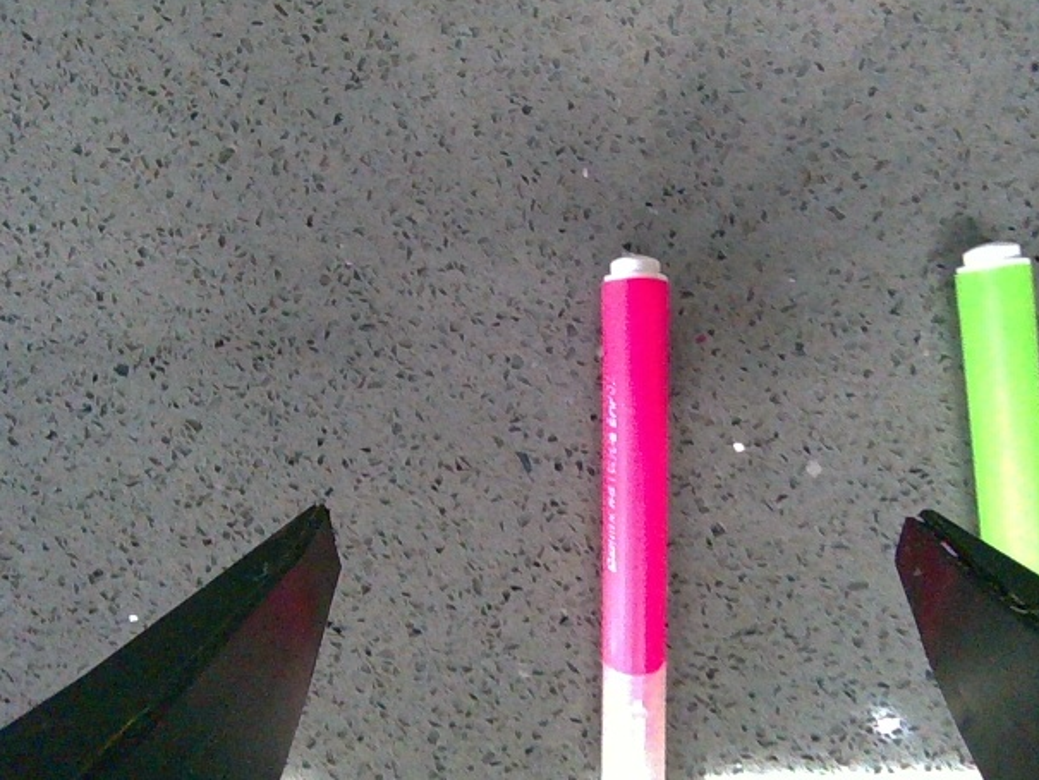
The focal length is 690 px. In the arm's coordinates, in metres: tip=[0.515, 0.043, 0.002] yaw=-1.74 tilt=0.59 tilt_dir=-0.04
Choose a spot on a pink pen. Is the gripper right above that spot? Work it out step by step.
Pink pen: pixel (636, 289)
Spot straight below the gripper: (604, 487)
Gap right in the image ≈ 0.006 m
Gap up in the image ≈ 0.046 m
Image right, in the arm's axes = (cos(yaw), sin(yaw)) = (cos(-1.74), sin(-1.74)) = (-0.168, -0.986)
Image up, in the arm's axes = (-sin(yaw), cos(yaw)) = (0.986, -0.168)
Move = gap right × image right + gap up × image up = 0.006 × (-0.168, -0.986) + 0.046 × (0.986, -0.168) = (0.044, -0.014) m
New position = tip + move = (0.515, 0.043) + (0.044, -0.014) = (0.559, 0.029) m
Length of the move = √(0.044² + (-0.014)²) = 0.046 m
Lined up (within 0.02 m)? 0.046 ≥ 0.02, so no
